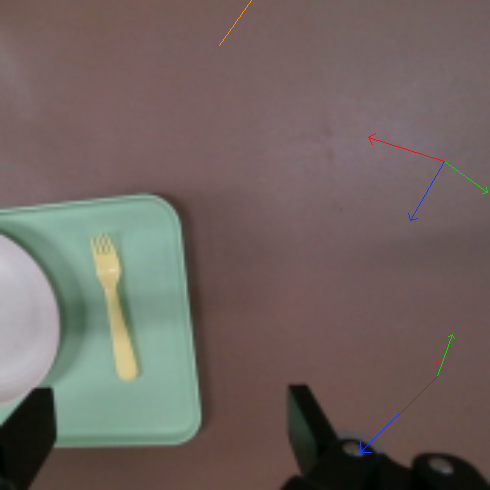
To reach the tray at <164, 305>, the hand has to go left.
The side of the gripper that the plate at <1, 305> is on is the left.
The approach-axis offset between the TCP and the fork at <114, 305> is 24 cm.
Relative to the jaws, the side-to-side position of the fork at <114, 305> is 7 cm to the left.
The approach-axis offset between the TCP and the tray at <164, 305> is 24 cm.
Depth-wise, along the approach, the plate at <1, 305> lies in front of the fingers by 26 cm.
